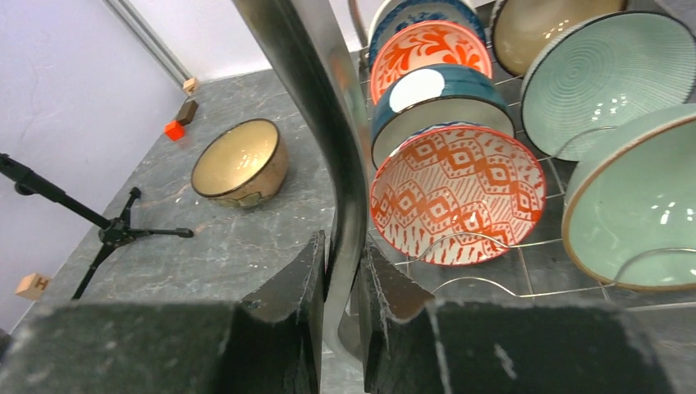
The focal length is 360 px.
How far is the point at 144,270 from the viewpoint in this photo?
1.588 ft

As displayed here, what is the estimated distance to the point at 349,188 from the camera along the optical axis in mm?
92

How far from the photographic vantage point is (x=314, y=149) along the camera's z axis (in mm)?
495

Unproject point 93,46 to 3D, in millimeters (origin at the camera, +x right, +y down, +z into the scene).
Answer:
(-485, -292, 676)

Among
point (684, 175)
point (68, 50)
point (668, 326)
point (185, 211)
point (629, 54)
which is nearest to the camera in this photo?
point (684, 175)

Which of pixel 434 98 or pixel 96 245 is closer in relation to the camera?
pixel 434 98

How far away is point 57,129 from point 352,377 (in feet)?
2.21

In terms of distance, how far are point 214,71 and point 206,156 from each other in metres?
0.41

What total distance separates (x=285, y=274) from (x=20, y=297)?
706mm

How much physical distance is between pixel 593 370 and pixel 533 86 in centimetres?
30.3

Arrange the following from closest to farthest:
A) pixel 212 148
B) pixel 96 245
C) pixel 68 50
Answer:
pixel 212 148 < pixel 96 245 < pixel 68 50

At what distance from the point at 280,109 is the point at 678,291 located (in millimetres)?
535

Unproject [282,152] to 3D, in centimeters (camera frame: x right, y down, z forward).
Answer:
(-7.7, -5.6, 43.3)

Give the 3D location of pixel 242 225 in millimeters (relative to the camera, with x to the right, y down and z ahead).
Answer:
(-134, 35, 460)

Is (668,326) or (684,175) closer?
(684,175)

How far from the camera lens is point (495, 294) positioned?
28.8 cm

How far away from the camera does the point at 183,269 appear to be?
0.45m

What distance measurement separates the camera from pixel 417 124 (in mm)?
252

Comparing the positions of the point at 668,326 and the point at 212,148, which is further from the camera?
the point at 212,148

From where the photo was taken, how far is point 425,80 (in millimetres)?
251

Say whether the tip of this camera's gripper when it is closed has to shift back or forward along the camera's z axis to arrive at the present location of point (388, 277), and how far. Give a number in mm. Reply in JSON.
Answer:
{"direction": "back", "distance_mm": 56}

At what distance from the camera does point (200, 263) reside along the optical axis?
0.45 meters

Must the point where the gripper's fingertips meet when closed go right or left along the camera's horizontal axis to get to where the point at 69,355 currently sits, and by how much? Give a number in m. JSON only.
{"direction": "left", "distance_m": 0.023}

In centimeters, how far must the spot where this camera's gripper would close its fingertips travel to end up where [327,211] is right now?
26.6

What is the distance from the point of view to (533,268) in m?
0.29

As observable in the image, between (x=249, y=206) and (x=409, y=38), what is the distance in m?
0.27

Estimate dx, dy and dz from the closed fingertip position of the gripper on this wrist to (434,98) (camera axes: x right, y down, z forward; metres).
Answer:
(0.060, -0.082, 0.083)
